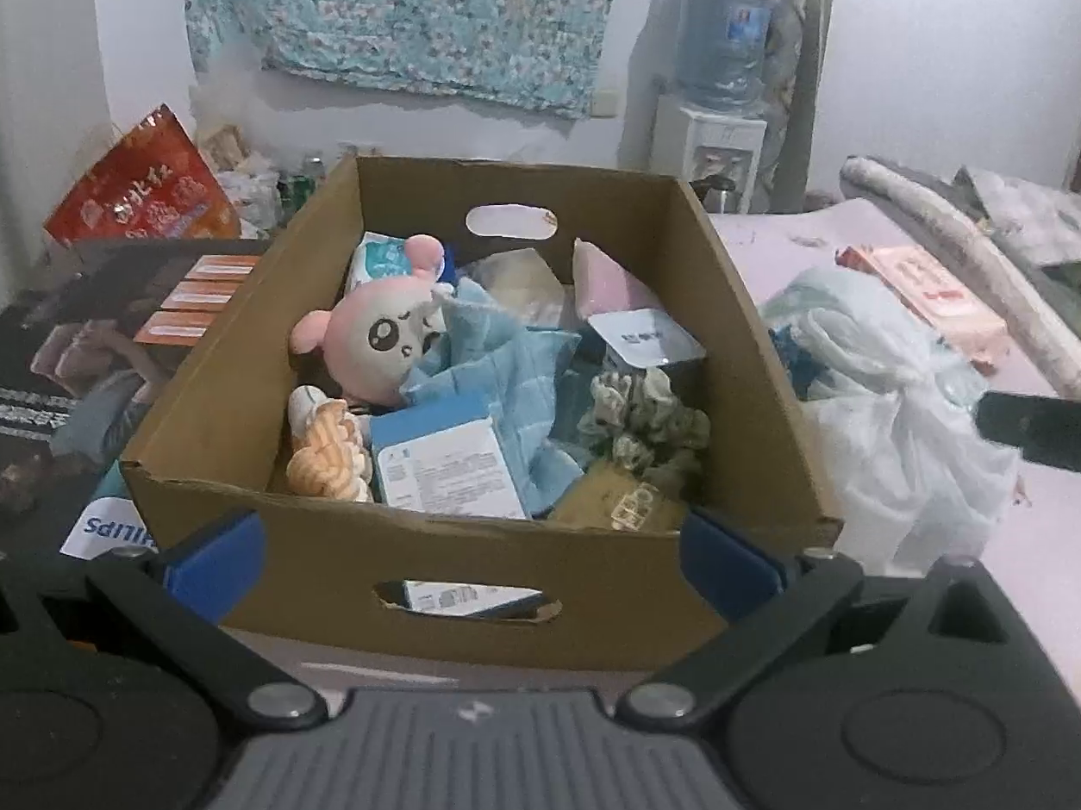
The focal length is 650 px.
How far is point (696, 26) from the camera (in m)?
1.55
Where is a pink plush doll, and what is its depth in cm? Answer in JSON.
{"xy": [378, 329], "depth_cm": 39.0}
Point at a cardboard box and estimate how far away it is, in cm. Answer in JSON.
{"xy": [205, 457], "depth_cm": 29.5}
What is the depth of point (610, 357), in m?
0.40
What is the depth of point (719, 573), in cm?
11.2
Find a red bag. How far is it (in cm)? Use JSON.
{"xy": [153, 185], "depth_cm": 130.9}
